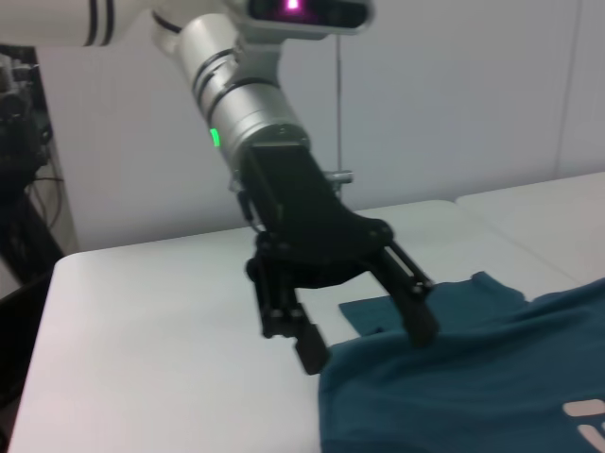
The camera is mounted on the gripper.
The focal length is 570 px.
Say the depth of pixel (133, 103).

79.5 cm

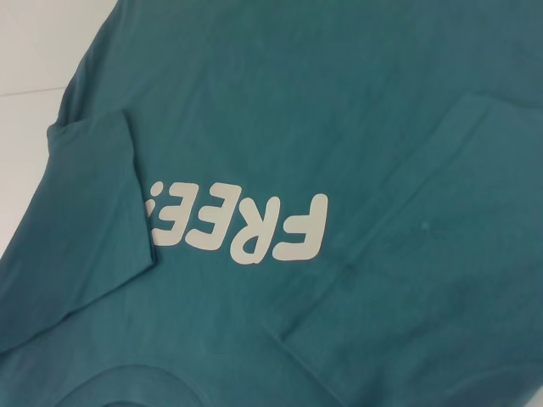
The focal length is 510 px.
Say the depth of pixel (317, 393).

28.2 cm

